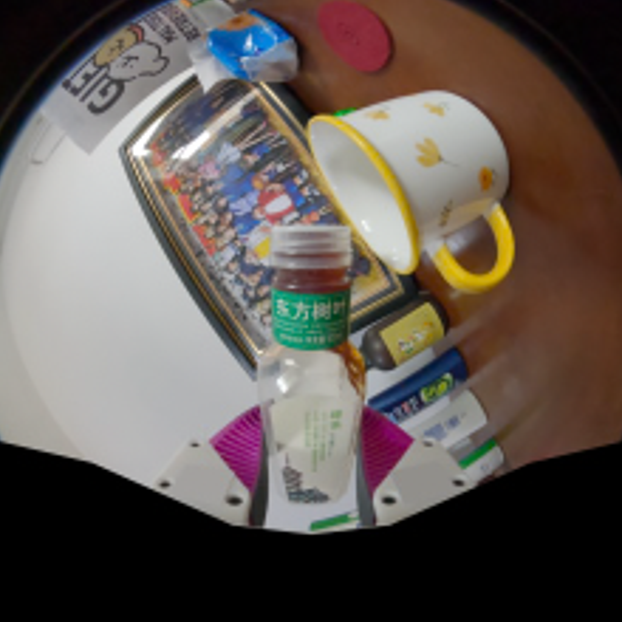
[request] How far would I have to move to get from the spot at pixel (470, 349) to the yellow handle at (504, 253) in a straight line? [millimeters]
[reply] 236mm
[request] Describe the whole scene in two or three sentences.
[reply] A gripper with magenta fingers is around a clear bottle with a green label on its neck. Behind it lie a framed picture of a crowd of people, a white mug with yellow flowers and a yellow handle, and a row of small packages and containers. A blue and white packet, a red disc and a printed bag sit toward the top, on a surface that is partly white and partly brown.
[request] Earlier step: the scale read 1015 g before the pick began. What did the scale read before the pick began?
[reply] The scale read 1015 g.
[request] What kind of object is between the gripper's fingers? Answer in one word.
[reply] Bottle
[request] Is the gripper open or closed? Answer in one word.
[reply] Open
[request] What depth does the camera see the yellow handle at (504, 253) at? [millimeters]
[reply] 98mm
